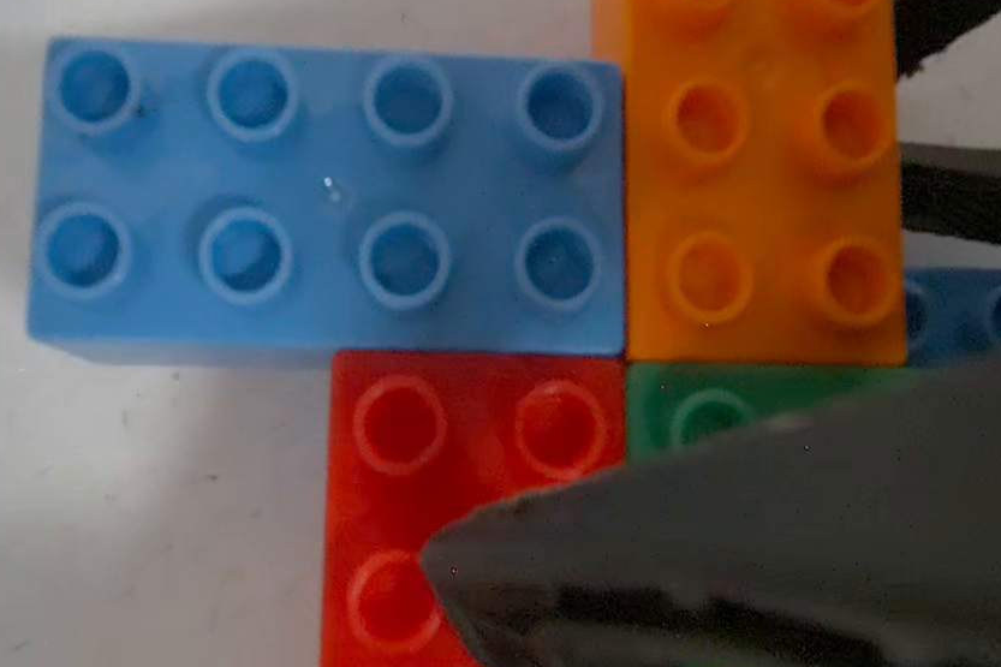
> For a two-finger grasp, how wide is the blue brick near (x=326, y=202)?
3.2 cm
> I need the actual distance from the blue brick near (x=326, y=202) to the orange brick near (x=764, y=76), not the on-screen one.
5.0 cm
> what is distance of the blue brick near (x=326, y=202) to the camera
8.6 cm
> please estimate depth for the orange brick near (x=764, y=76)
9.0 cm
